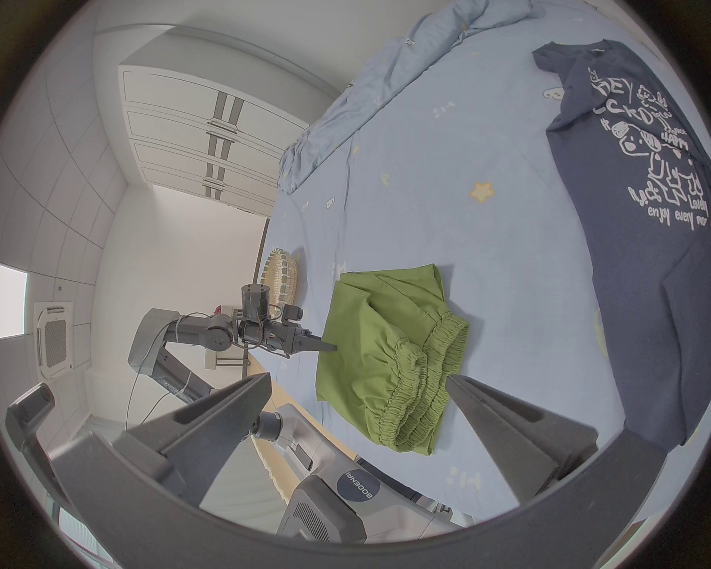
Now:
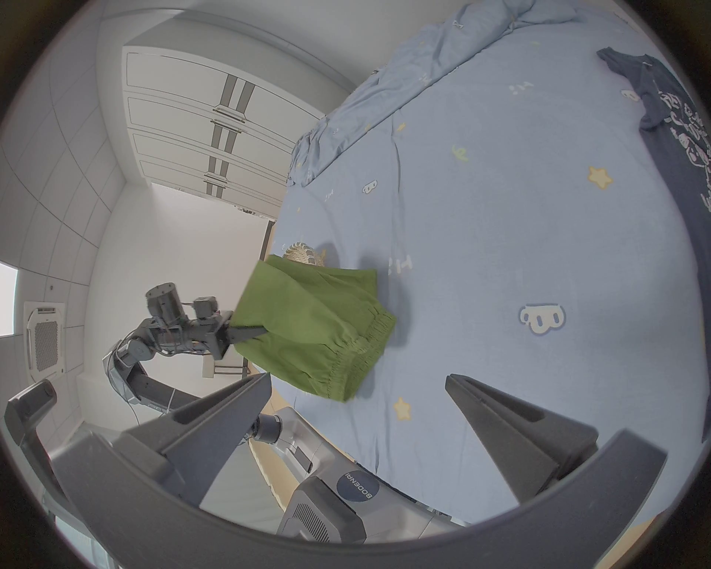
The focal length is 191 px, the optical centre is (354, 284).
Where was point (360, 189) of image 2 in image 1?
[324, 204]
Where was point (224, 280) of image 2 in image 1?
[226, 277]
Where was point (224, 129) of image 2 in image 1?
[219, 139]
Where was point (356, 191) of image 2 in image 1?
[321, 206]
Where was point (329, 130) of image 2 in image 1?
[308, 145]
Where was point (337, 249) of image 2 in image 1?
[305, 253]
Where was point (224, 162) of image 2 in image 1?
[221, 168]
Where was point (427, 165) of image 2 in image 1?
[364, 187]
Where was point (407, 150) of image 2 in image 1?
[355, 172]
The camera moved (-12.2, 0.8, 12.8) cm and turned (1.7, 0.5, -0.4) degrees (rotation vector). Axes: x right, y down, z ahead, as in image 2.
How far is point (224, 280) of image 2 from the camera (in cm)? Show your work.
Same point in image 1: (226, 277)
Lens distortion: too large to triangulate
Depth by eye ~ 291.0 cm
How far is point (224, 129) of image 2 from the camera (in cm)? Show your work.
Same point in image 1: (219, 139)
Lens distortion: too large to triangulate
Depth by eye ~ 96.9 cm
